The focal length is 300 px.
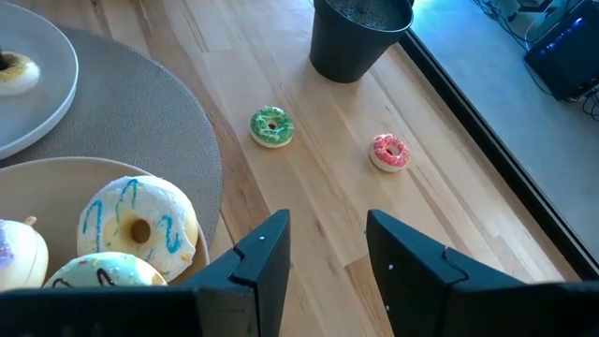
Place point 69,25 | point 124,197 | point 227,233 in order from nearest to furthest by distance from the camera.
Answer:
point 124,197
point 227,233
point 69,25

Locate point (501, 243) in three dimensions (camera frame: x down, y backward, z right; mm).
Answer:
(87, -352, 230)

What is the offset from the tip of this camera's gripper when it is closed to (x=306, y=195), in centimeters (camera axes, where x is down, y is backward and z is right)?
(0.8, -20.5, -0.9)

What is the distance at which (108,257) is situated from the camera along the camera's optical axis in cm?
18.2

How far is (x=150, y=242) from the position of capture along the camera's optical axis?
21.1 centimetres

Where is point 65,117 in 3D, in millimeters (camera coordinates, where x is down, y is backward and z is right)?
(-49, -283, -226)

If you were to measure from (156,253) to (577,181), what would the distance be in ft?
7.638

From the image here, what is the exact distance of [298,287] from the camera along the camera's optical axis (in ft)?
0.875

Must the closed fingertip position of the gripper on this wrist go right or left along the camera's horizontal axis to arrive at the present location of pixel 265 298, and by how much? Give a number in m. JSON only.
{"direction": "left", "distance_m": 0.019}

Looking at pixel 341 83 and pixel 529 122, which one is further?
pixel 529 122

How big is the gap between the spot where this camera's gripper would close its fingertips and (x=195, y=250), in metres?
0.152

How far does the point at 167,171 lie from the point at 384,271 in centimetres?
25.0

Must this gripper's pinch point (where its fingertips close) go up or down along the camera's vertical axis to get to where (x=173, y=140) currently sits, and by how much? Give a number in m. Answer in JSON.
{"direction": "up", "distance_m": 0.047}

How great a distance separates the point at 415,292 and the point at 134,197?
20.4 centimetres

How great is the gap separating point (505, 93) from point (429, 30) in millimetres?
688

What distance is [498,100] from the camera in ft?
6.474

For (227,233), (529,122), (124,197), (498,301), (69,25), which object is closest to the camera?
(498,301)

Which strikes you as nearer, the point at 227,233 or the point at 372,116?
the point at 227,233

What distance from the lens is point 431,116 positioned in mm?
431

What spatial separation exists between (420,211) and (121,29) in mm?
407

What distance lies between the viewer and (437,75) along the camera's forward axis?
18.07 inches

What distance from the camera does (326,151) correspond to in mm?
349

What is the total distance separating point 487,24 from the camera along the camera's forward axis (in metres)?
2.480

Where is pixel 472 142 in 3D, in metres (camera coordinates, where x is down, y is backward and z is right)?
(-0.038, -0.425, 0.236)

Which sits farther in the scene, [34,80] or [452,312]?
[34,80]

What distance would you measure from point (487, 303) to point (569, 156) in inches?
96.07

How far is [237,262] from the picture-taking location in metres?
0.066
